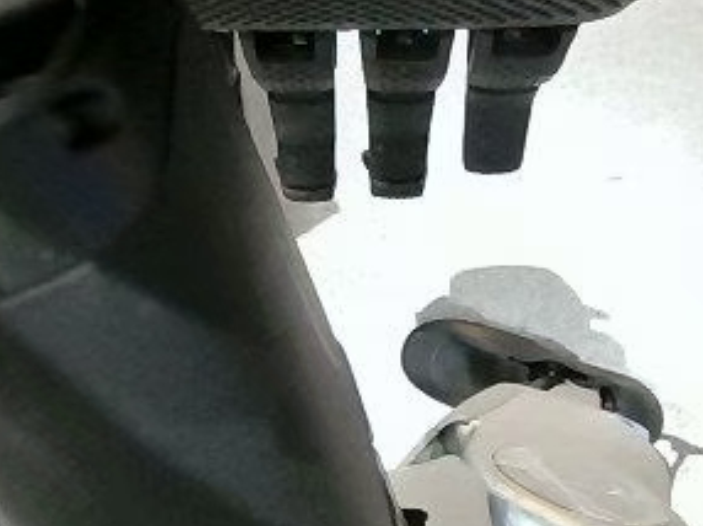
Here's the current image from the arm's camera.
- Let me know the depth of the spot at (473, 106).
A: 65 inches B: 14 inches C: 30 inches D: 7 inches
- D
- what is distance of the spot at (517, 328) to the camera
A: 55 inches B: 25 inches
- B
- The spot at (143, 291) or the spot at (424, 286), which one's closer?
A: the spot at (143, 291) B: the spot at (424, 286)
- A
- Need to know if the spot at (630, 519) is further from the camera than the spot at (30, 247).
A: Yes B: No
- A
- Tell me how far it is between the spot at (517, 328) and the spot at (30, 247).
A: 87 inches B: 24 inches C: 46 inches
- B
- Distance of the spot at (352, 490) from the lens? Roughly is fine.
- 3 inches
- what's the real distance the spot at (630, 519) to the spot at (473, 106)
A: 10 inches B: 7 inches C: 4 inches
- B
